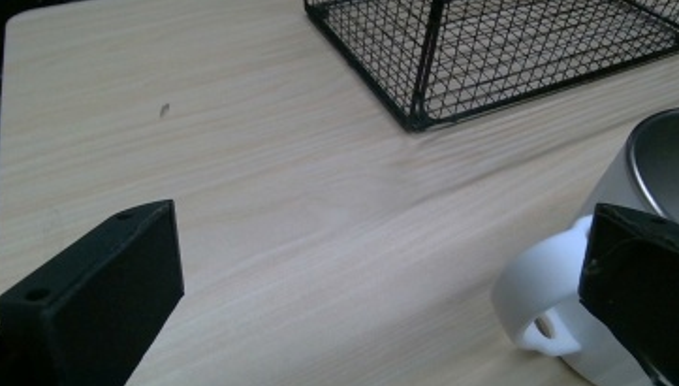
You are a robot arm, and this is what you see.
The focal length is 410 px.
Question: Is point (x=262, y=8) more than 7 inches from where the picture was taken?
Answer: Yes

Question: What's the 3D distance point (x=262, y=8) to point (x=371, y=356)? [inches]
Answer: Around 14.2 inches, point to point.

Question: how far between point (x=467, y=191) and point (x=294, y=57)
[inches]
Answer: It's about 7.6 inches.

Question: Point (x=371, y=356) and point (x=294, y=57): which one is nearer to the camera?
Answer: The closer one is point (x=371, y=356).

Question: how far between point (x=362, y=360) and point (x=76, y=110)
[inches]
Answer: approx 10.9 inches

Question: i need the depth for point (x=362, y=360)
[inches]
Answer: Around 7.5 inches.

